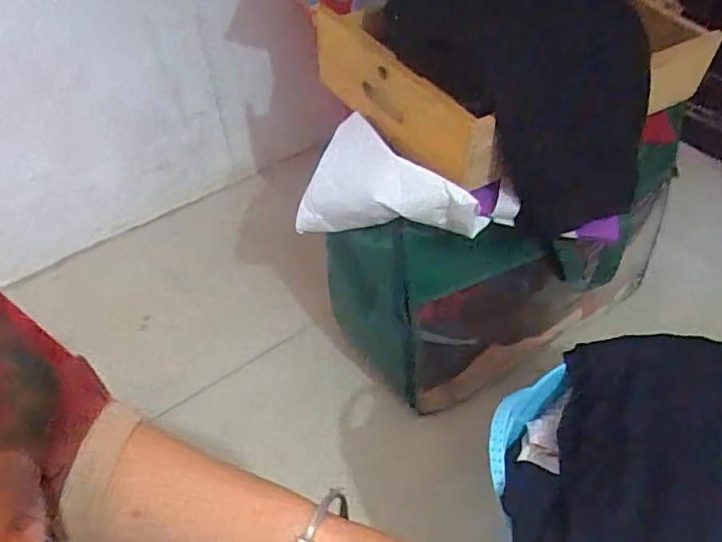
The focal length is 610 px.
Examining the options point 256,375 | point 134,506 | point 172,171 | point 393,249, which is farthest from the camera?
point 172,171

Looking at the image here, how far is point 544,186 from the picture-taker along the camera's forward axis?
769 millimetres

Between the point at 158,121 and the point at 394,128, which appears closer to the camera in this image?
the point at 394,128

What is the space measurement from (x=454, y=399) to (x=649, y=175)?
1.642 feet

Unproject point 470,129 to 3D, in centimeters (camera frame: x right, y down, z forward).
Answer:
(13.3, -17.2, 74.6)

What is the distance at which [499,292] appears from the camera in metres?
0.88

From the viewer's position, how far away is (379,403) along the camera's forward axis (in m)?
1.09

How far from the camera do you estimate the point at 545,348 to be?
1128 mm

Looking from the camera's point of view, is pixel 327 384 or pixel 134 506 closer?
pixel 134 506

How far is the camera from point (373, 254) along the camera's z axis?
838mm

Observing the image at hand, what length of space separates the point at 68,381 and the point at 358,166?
53.7 centimetres

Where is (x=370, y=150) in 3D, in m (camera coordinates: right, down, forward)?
(0.012, -0.157, 0.799)

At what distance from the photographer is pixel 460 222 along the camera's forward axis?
724mm

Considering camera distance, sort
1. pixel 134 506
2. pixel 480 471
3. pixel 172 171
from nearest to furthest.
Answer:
1. pixel 134 506
2. pixel 480 471
3. pixel 172 171

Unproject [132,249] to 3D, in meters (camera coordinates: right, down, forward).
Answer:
(-0.482, -0.046, 1.291)

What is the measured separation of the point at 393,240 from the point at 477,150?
0.15m

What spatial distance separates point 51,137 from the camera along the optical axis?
1193 mm

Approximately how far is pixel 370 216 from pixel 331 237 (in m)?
0.09

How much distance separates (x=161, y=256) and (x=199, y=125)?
0.29 metres

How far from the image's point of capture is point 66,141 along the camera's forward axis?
120.8cm

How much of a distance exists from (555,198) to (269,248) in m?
0.67

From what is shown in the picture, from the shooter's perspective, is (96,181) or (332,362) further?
(96,181)

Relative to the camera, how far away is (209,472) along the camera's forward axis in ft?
1.04
